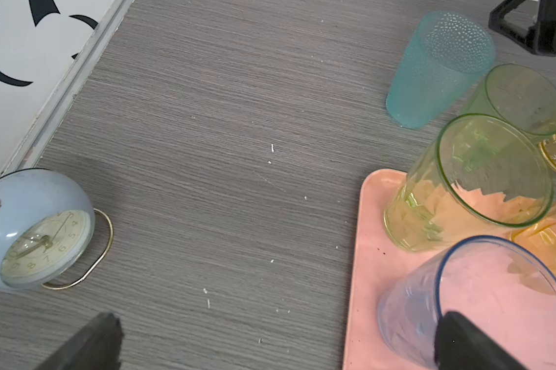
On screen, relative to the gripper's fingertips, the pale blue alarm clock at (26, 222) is higher.
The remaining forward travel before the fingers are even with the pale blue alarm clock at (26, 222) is 0.135 m.
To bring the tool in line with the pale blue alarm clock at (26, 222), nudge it left.
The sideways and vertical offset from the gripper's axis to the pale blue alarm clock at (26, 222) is 0.182 m left and 0.068 m down.
